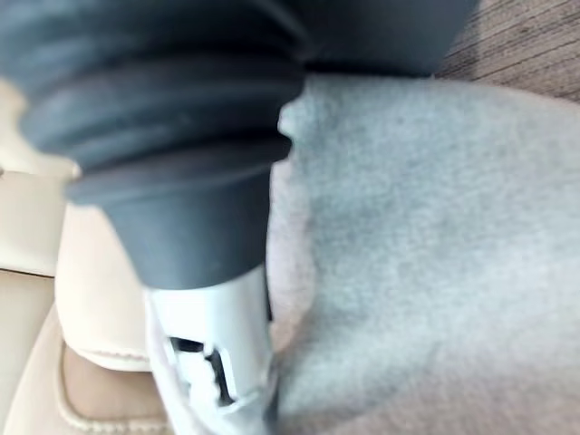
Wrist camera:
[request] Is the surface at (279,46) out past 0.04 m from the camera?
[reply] yes
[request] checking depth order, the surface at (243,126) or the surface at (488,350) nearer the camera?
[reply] surface at (243,126)
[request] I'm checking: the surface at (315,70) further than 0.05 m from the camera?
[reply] yes
